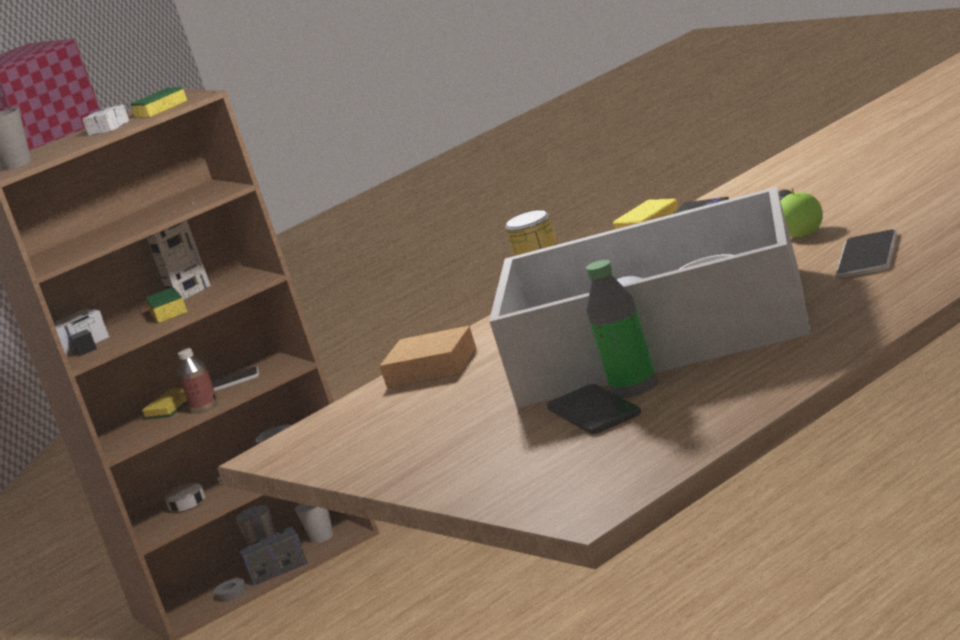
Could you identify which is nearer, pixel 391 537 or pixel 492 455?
pixel 492 455

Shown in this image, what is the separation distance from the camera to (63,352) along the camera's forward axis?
4321 mm

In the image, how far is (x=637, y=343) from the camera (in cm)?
251.9

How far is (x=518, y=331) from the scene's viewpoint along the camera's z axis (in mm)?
2585

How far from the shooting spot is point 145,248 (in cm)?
463.2

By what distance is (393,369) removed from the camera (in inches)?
111.53

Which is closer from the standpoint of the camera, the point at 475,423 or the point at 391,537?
the point at 475,423

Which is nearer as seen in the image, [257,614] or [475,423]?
[475,423]

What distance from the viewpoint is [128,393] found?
4.651m

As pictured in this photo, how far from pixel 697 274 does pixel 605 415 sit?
0.708 feet

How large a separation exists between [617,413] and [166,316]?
2.199m

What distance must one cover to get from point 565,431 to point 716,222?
1.454 feet

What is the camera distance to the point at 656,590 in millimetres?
4056

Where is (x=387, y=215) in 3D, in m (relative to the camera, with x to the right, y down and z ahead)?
(-0.340, -0.384, 7.596)

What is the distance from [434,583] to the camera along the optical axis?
4402 mm

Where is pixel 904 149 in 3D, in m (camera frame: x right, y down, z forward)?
(0.653, -0.262, 3.182)

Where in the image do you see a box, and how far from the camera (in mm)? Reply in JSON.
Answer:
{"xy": [428, 357], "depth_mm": 2812}

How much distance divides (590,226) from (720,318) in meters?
4.097
